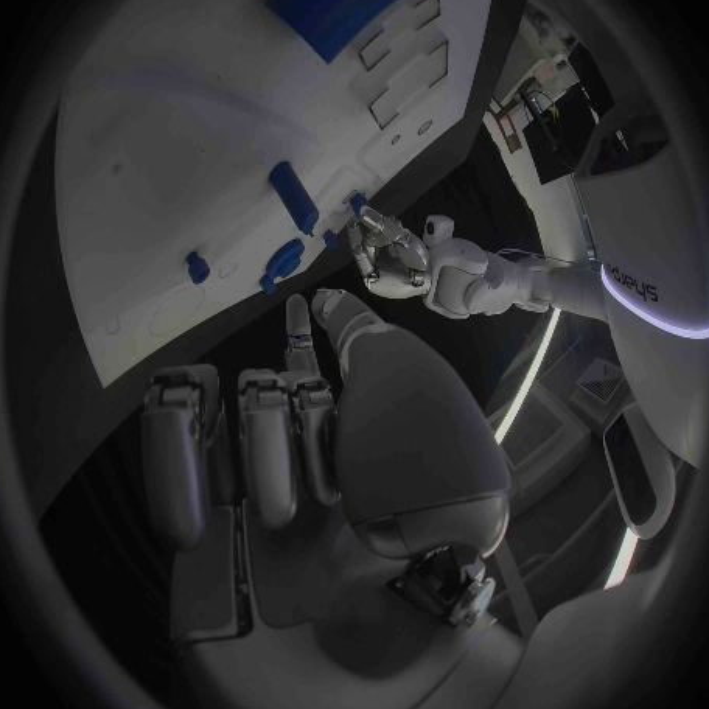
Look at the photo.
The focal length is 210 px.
In the depth comparison of pixel (274, 125) and pixel (339, 220), the closer one is pixel (274, 125).
The real-world distance between pixel (260, 167) and pixel (274, 125) is approximately 2.4 centimetres.
The camera is separated from pixel (241, 136) by 7.0 centimetres.
Pixel (260, 167) appears at a camera distance of 9.7 centimetres.
In terms of distance to the camera, between pixel (288, 238) and pixel (305, 174) the larger belongs to pixel (288, 238).
